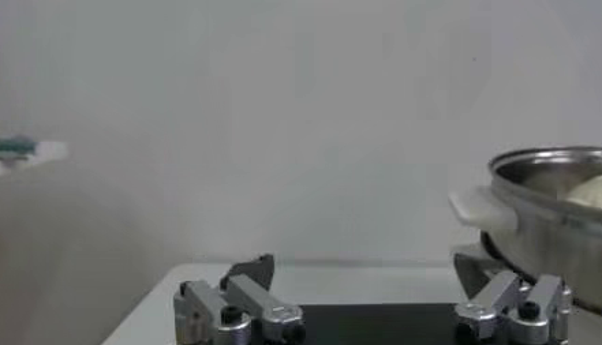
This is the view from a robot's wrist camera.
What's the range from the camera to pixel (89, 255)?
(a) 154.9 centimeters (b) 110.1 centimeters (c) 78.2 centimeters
c
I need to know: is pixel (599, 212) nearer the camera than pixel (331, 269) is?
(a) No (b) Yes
b
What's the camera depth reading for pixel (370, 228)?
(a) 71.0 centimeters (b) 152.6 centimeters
a
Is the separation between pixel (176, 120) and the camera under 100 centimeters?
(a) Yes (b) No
a
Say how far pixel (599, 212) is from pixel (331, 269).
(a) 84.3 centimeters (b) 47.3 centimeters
b
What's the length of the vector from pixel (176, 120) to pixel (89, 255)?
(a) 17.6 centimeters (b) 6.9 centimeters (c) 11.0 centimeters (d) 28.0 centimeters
d
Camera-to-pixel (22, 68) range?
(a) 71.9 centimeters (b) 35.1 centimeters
a
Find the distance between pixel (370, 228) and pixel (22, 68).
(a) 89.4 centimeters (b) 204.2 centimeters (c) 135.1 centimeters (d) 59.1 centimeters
d
